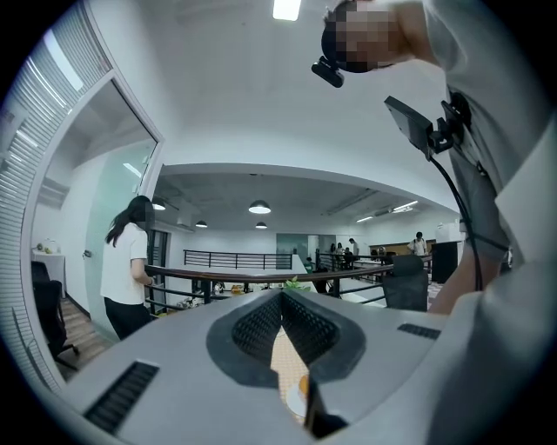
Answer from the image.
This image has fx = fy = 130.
How far from pixel column 244, row 265 is pixel column 266, row 116? In m, please. Roughly is fine. Leave out the unit. -> 6.6
What's the z-distance of pixel column 343, row 228 from the camera? In m, please. Roughly is fine. Leave out the unit. -> 7.1
Give the depth of pixel column 177, row 262 relative to the camera. In m, please. Roughly is fine. Leave out the unit. -> 5.6
Which has the larger distance to the camera, pixel column 285, row 109 or pixel column 200, row 243? -> pixel column 200, row 243
